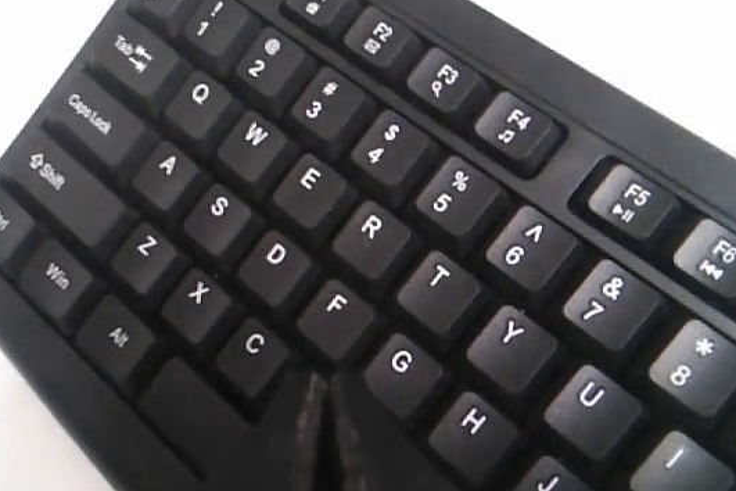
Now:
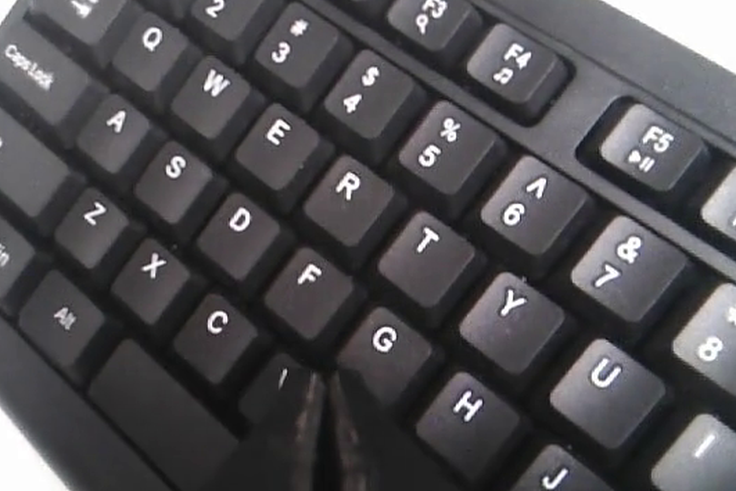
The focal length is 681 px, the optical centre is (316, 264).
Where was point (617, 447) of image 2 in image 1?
[601, 458]
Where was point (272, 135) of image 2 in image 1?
[305, 180]
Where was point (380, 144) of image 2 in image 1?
[399, 191]
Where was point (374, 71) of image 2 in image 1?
[395, 128]
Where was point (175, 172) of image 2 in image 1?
[219, 211]
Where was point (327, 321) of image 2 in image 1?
[352, 344]
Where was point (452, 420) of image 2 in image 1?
[459, 433]
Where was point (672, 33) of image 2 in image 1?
[655, 99]
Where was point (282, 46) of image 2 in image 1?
[314, 104]
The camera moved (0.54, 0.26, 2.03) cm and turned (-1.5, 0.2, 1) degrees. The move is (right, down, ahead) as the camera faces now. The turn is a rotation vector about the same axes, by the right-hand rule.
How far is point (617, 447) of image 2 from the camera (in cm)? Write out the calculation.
In image 1: (601, 458)
Lens distortion: small
Without the rotation = (601, 458) rotated by (1.5, -0.2, -1) degrees = (599, 434)
Disparity in x = 599 - 617 = -18 px
Pixels from centre = 599 - 316 = 283 px
Depth = (focal length * move right - pixels from centre * move ahead) / disparity = (681 * 0.54 - 283 * 2.03) / (-18) = (367.74 - 574.49) / (-18) = -206.75 / (-18) = 11.5 cm
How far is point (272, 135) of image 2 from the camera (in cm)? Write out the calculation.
In image 1: (305, 180)
Lens distortion: small
Without the rotation = (305, 180) rotated by (1.5, -0.2, -1) degrees = (301, 162)
Disparity in x = 301 - 272 = 29 px
Pixels from centre = 301 - 316 = -15 px
Depth = (focal length * move right - pixels from centre * move ahead) / disparity = (681 * 0.54 - (-15) * 2.03) / 29 = (367.74 - (-30.45)) / 29 = 398.19 / 29 = 13.7 cm
